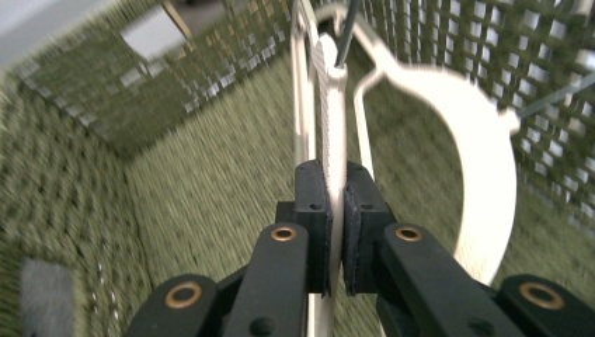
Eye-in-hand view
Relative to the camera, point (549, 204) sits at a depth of 0.178 metres.
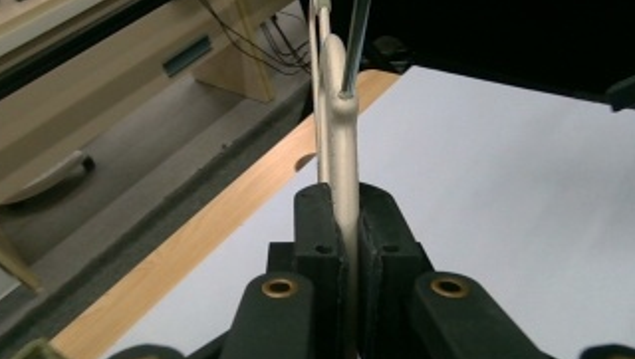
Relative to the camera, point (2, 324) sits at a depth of 1.304 metres.
